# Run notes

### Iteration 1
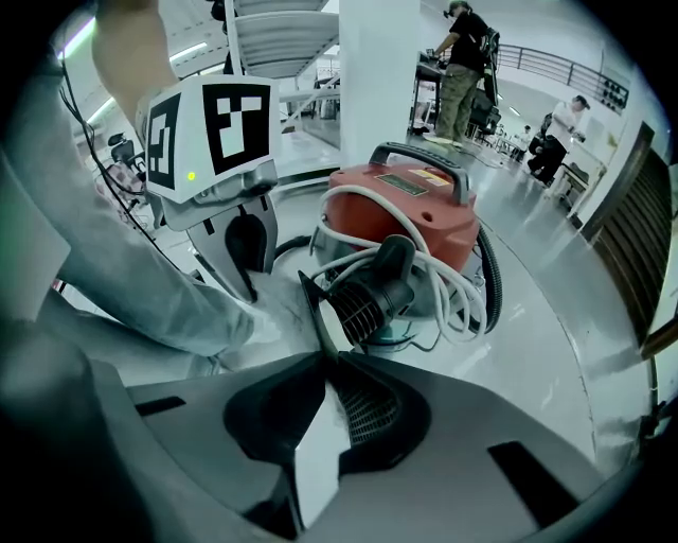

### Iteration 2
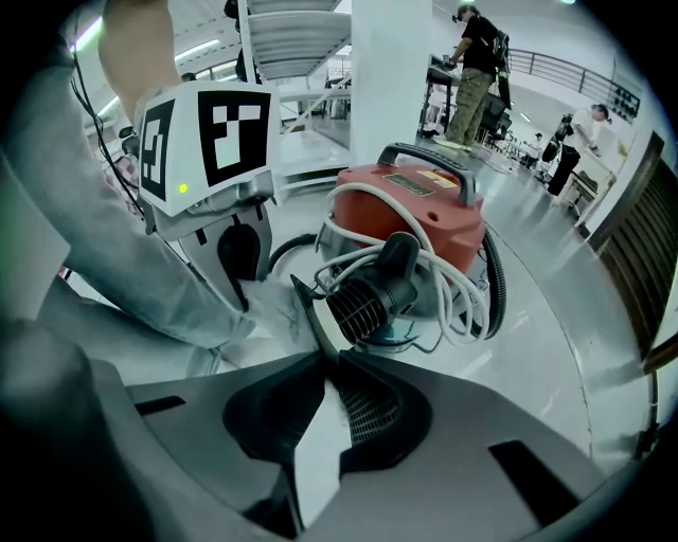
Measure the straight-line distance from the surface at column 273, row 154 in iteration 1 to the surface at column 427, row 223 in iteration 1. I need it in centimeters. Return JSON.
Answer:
{"answer_cm": 14.0}
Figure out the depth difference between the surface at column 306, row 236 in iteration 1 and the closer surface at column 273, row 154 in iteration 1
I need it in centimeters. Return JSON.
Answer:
{"answer_cm": 63.4}
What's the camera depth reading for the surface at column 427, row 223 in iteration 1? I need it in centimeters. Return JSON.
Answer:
{"answer_cm": 12.6}
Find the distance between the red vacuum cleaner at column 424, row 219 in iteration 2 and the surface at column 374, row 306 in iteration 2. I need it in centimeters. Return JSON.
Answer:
{"answer_cm": 8.8}
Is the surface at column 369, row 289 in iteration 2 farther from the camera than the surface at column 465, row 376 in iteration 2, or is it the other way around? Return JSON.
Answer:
{"answer": "surface at column 465, row 376 in iteration 2"}
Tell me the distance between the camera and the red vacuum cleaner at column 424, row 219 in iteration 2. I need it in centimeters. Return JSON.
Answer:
{"answer_cm": 12.7}
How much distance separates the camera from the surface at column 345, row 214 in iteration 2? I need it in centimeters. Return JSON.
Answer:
{"answer_cm": 18.0}
